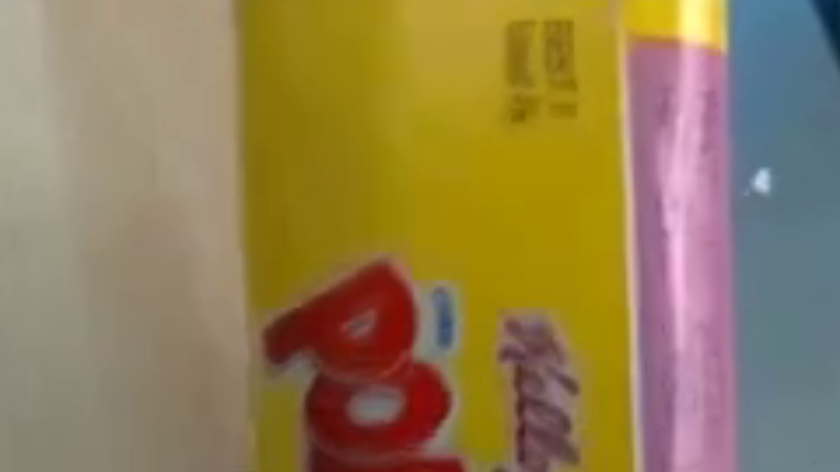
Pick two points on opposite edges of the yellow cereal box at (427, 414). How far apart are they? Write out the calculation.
Physical span ≈ 3.6 cm
Opposite edges: (255, 418), (734, 408)
Apparent span = √((734 − 255)² + (418 − 408)²) = 479 px
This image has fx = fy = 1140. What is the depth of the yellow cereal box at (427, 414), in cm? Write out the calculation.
Depth = focal length × physical span / apparent span = 1140 × 3.6 / 479 = 8.6 cm
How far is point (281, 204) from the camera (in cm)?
8.5
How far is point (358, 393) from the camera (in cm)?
8.3
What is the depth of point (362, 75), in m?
0.08
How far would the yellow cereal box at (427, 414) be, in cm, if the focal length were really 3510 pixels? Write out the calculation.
Depth = focal length × physical span / apparent span = 3510 × 3.6 / 479 = 26.4 cm
